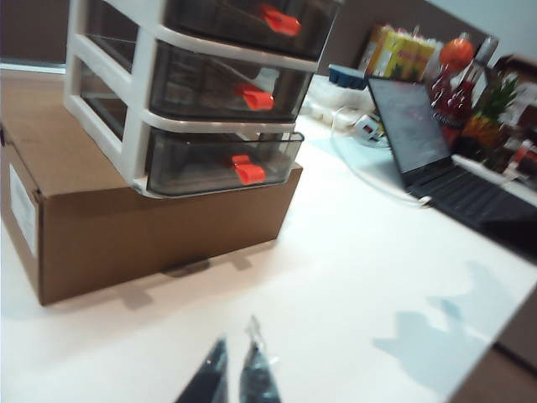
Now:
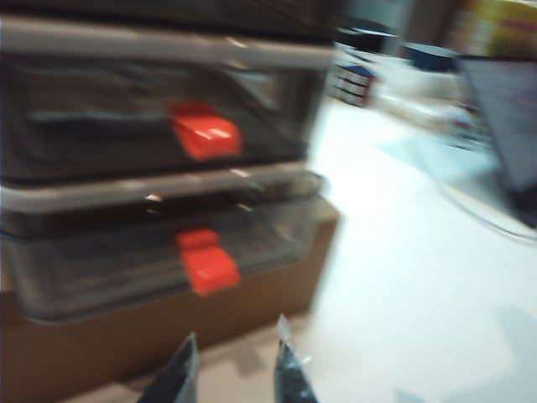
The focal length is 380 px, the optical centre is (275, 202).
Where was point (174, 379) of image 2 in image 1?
on the gripper
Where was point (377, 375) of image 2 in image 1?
[321, 272]
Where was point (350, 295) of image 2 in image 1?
[300, 231]
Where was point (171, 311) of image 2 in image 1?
[200, 223]
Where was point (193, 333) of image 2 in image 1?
[210, 240]
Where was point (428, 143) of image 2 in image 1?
[344, 141]
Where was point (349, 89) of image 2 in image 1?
hidden
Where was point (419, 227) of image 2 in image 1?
[341, 196]
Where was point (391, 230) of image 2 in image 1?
[323, 196]
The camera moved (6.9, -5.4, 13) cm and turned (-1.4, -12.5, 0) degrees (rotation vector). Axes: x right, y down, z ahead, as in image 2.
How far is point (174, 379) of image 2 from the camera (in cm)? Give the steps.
Same point in image 1: it moves with the camera, so can't triangulate
Depth ≈ 8.0 cm
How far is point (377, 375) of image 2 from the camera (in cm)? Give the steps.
Same point in image 1: (321, 272)
Lens distortion: small
Without the rotation = (321, 272) rotated by (1.4, 12.5, 0) degrees = (408, 266)
Disparity in y = 266 - 375 = -109 px
Pixels from centre = 266 - 202 = 64 px
Depth = (focal length × move down - pixels from centre × move ahead) / disparity = (380 × (-5.4) - 64 × 13) / (-109) = (-2052 - 832) / (-109) = -2884 / (-109) = 26.5 cm
